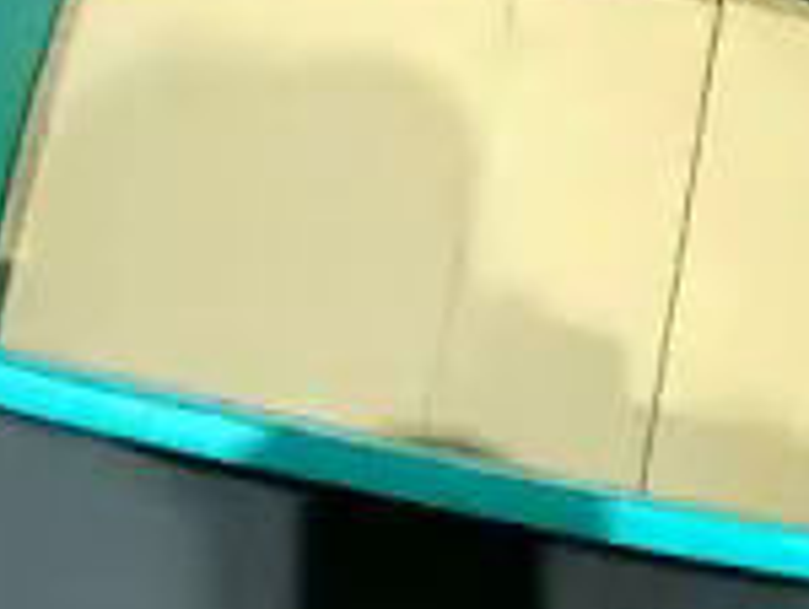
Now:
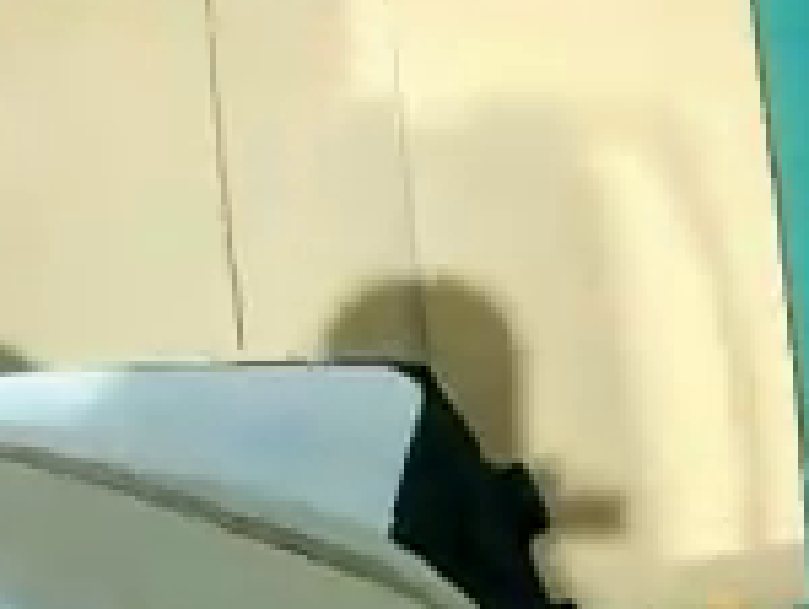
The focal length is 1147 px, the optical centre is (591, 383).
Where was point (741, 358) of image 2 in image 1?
out of view
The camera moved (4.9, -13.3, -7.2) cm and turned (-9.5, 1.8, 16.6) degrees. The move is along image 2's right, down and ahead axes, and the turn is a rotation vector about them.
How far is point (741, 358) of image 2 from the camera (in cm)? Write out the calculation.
Match in image 1: out of view, so can't triangulate
Estimated depth ≈ 44.5 cm
